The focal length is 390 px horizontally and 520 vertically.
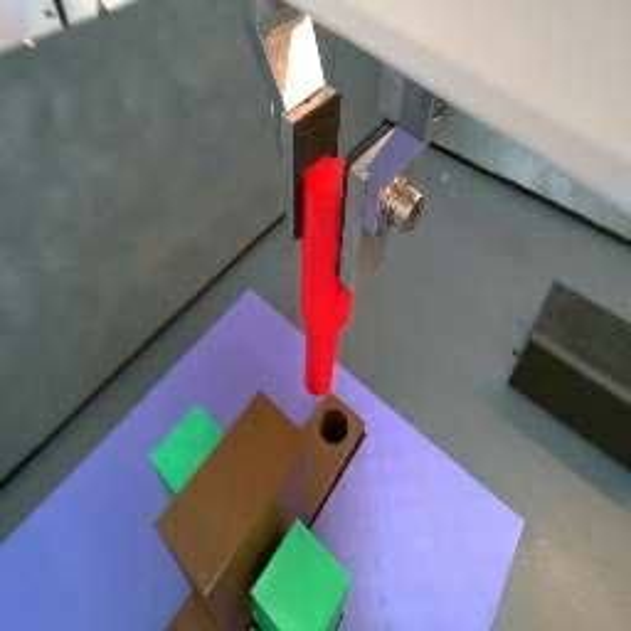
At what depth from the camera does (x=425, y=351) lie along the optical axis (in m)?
0.360

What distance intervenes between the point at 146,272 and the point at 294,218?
0.829ft

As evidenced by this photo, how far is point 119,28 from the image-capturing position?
355mm

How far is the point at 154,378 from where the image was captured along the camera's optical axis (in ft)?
1.117

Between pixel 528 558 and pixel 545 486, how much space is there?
48 millimetres

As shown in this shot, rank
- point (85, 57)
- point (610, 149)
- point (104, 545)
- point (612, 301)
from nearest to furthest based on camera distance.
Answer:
point (610, 149) < point (104, 545) < point (85, 57) < point (612, 301)

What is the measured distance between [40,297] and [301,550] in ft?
0.882

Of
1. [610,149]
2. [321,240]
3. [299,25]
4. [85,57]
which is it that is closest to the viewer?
[610,149]

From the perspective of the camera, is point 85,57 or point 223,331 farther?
point 85,57

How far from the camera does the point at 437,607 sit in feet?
0.671

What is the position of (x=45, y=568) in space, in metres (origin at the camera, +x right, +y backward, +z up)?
(-0.145, -0.211, -0.104)

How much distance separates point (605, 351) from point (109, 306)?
0.438 meters

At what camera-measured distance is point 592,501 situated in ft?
0.948

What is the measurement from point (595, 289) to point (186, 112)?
1.468 ft

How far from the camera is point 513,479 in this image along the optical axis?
29.7 cm

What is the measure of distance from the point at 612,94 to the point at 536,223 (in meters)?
0.476

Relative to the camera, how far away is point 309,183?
0.452 ft

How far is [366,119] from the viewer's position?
543mm

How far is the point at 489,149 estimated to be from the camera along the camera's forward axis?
0.505 m

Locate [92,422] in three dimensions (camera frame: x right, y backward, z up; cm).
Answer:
(-17.9, -31.7, -6.5)

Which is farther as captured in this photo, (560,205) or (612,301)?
(560,205)

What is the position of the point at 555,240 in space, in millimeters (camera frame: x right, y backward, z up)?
(288, -444, 68)
